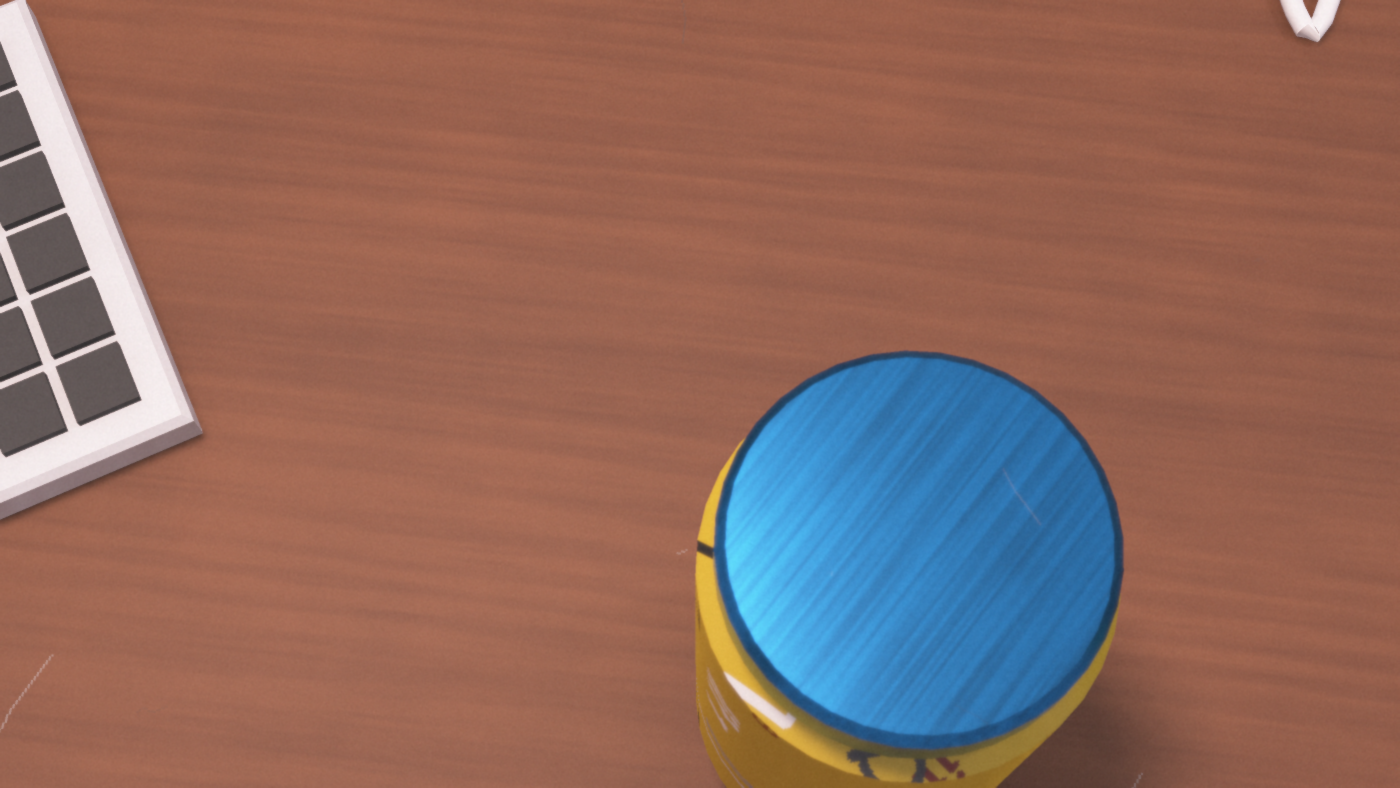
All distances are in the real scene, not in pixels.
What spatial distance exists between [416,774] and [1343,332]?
0.847ft

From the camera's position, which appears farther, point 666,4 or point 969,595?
point 666,4

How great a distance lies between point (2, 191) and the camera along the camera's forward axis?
1.660ft

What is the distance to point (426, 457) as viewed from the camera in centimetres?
50.1

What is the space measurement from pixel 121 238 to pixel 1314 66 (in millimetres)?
318

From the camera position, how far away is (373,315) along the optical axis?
0.51 metres

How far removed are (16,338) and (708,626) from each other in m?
0.23

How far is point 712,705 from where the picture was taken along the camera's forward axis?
1.321 feet

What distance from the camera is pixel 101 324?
0.49 m

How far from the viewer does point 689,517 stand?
49.7 centimetres

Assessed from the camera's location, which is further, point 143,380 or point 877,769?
point 143,380

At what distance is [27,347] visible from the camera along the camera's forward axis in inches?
19.39

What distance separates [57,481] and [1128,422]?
0.27 meters

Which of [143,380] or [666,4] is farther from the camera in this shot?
[666,4]

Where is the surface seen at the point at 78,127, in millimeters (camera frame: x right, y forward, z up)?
(-163, 524, 70)

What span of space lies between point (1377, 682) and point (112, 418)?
1.032 ft

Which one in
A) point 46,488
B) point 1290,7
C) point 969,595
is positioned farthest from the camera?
point 1290,7

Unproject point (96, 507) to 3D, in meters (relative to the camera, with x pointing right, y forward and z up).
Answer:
(-0.150, 0.497, -0.028)

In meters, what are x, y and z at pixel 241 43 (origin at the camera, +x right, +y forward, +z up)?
(-0.124, 0.539, 0.094)

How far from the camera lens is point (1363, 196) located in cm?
52.5

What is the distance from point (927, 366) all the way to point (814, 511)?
0.03 m

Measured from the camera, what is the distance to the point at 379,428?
0.50 meters

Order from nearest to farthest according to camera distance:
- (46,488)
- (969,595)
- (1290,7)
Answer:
(969,595), (46,488), (1290,7)
